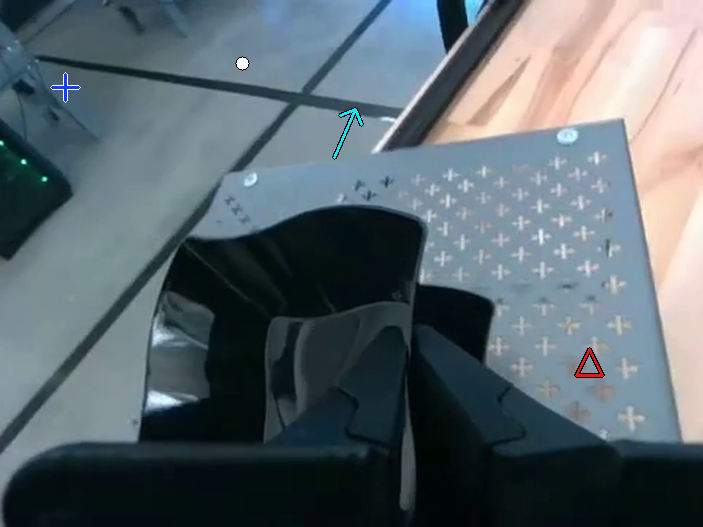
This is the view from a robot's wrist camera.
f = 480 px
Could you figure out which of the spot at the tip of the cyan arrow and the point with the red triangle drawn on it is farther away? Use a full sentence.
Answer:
Comparing the point with the red triangle drawn on it and the spot at the tip of the cyan arrow, the more distant object is the spot at the tip of the cyan arrow.
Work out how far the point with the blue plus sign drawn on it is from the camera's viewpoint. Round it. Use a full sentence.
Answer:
The range from the camera to the point with the blue plus sign drawn on it is 2.8 metres.
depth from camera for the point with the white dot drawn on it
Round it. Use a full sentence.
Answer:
The point with the white dot drawn on it appears at a camera distance of 2.7 metres.
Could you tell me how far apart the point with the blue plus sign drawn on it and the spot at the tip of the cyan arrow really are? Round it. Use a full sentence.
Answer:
The distance from the point with the blue plus sign drawn on it to the spot at the tip of the cyan arrow is 1.9 metres.
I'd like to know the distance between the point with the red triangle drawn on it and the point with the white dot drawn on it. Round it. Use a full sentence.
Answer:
The point with the red triangle drawn on it and the point with the white dot drawn on it are 2.9 metres apart.
